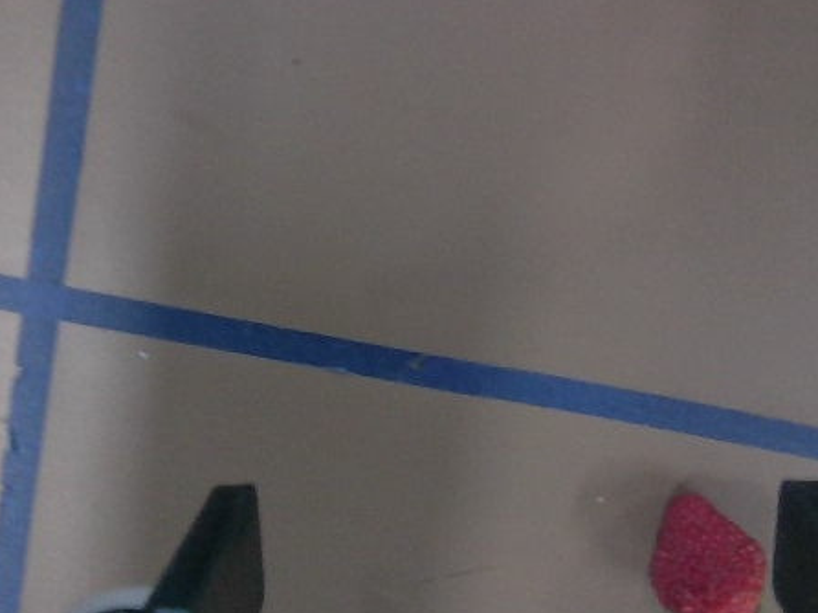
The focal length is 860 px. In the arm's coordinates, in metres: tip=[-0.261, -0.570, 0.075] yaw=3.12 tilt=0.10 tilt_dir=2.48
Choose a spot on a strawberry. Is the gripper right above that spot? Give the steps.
Strawberry: pixel (705, 566)
Going straight down, the gripper lands at: (476, 363)
Offset right in the picture ≈ 0.059 m
Offset up in the picture ≈ -0.052 m
Picture right, in the arm's axes = (cos(yaw), sin(yaw)) = (cos(3.12), sin(3.12)) = (-1.000, 0.022)
Picture up, in the arm's axes = (-sin(yaw), cos(yaw)) = (-0.022, -1.000)
Move = offset right × picture right + offset up × picture up = 0.059 × (-1.000, 0.022) + (-0.052) × (-0.022, -1.000) = (-0.058, 0.053) m
Target = tip + move = (-0.261, -0.570) + (-0.058, 0.053) = (-0.319, -0.517) m
Length of the move = √((-0.058)² + 0.053²) = 0.079 m
Lined up (within 0.02 m)? 0.079 ≥ 0.02, so no
